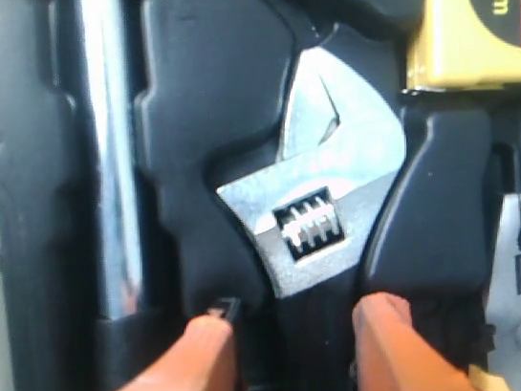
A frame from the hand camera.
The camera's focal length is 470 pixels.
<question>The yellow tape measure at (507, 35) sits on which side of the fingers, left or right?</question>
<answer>right</answer>
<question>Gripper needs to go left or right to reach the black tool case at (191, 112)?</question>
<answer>left</answer>
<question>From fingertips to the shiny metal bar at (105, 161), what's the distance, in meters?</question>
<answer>approximately 0.06 meters</answer>
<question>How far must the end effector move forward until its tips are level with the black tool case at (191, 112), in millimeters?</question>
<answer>approximately 7 millimeters</answer>
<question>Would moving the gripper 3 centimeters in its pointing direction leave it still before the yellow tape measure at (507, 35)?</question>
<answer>no</answer>
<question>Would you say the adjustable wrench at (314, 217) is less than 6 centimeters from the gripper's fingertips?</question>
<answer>yes</answer>
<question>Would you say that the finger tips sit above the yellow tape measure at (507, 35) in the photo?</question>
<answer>no</answer>
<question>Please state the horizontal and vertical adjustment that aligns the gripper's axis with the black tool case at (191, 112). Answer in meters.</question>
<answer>left by 0.03 meters, then up by 0.05 meters</answer>
